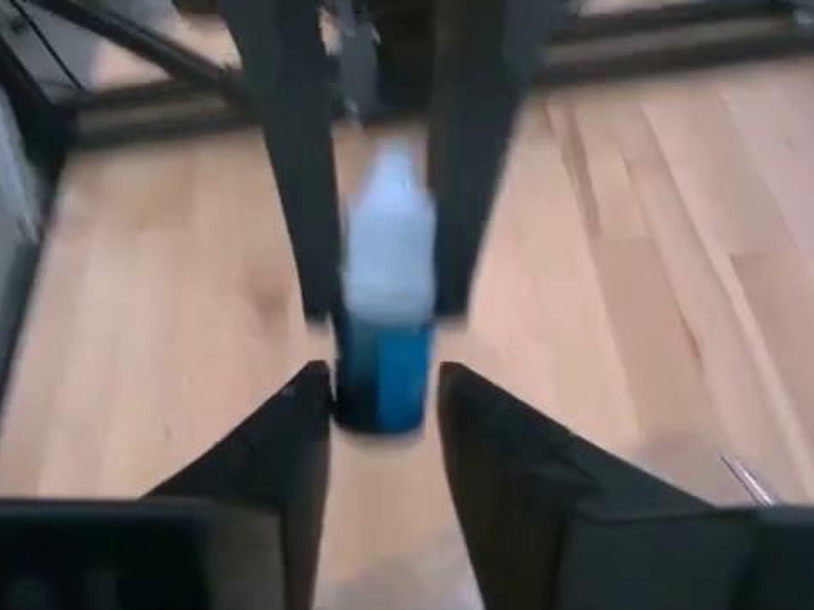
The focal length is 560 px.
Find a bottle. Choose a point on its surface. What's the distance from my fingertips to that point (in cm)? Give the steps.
Where the fingertips would meet: at (381, 401), depth ≈ 10.9 cm
Bottle: at (388, 274), depth ≈ 8.6 cm
Forward = object depth - fingertip depth = 8.6 - 10.9 = -2.3 cm
Right of the fingertips ≈ -0.1 cm
Down from the fingertips ≈ -2.3 cm
Total distance = sqrt(forward^2 + right^2 + down^2) = sqrt((-2.3)^2 + (-0.1)^2 + (-2.3)^2) = 3.3 cm
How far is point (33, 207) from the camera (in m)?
0.518
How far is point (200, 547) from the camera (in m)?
0.036
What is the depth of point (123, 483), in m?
0.395
